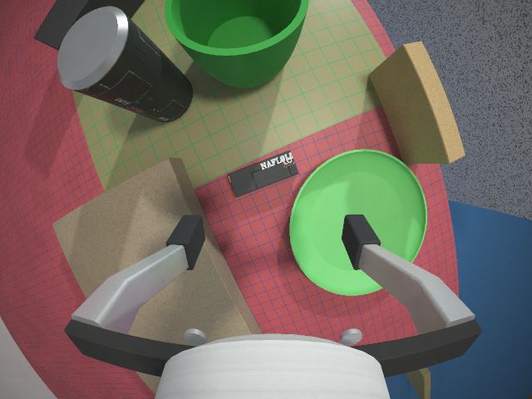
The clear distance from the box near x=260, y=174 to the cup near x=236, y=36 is 7 centimetres.
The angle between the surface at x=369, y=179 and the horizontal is 0 degrees.
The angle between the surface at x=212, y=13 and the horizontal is 83 degrees.
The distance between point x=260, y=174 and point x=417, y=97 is 15 centimetres.
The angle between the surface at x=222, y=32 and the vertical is 90 degrees.
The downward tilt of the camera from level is 83 degrees.
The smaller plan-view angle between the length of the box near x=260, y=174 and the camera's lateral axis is 21 degrees.
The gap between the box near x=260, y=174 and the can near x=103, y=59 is 7 centimetres.
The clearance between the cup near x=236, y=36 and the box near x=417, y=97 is 8 centimetres.
